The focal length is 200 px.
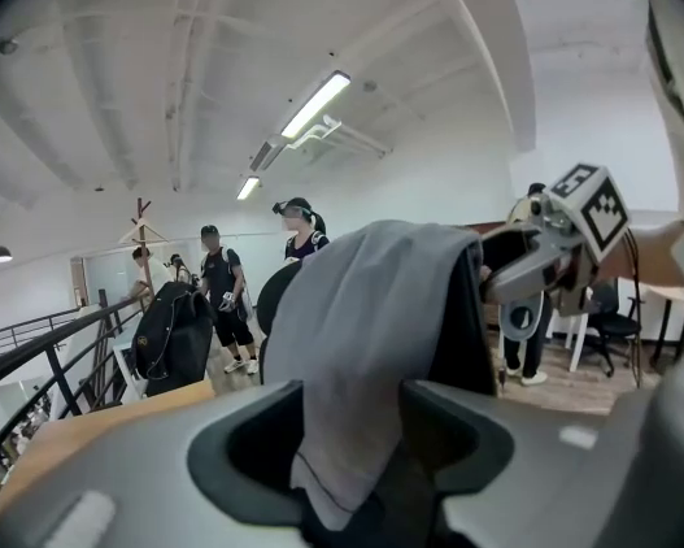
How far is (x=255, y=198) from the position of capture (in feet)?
17.650

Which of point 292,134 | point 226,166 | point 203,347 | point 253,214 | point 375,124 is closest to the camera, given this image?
point 203,347

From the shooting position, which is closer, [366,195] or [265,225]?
[366,195]

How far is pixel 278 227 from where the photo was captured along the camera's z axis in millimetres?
5868

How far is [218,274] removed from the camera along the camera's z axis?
2.001 m

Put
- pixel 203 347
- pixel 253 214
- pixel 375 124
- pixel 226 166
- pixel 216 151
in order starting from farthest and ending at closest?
1. pixel 253 214
2. pixel 226 166
3. pixel 216 151
4. pixel 375 124
5. pixel 203 347

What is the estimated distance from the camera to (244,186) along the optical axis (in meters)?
3.765

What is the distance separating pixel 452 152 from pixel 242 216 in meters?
5.272

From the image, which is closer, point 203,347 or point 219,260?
point 203,347

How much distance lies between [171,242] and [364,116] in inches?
203.55

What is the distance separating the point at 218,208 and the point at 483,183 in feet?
19.362

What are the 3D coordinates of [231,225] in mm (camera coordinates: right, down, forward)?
(-3091, -1386, 5077)

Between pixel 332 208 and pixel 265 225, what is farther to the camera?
pixel 265 225

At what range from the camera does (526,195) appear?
1514 millimetres

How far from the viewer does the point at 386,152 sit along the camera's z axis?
2.942 m

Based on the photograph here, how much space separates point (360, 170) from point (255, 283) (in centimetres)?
422.2

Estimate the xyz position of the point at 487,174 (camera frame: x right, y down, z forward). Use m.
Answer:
(1.804, -1.280, 1.975)

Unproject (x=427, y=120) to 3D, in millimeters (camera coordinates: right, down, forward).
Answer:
(1234, -2306, 2355)

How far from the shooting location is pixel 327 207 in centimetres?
423.8

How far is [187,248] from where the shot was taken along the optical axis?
14.472ft

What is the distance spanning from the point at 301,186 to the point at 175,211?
11.035 feet

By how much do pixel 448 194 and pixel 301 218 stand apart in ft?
7.066

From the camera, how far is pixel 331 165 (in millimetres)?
3910
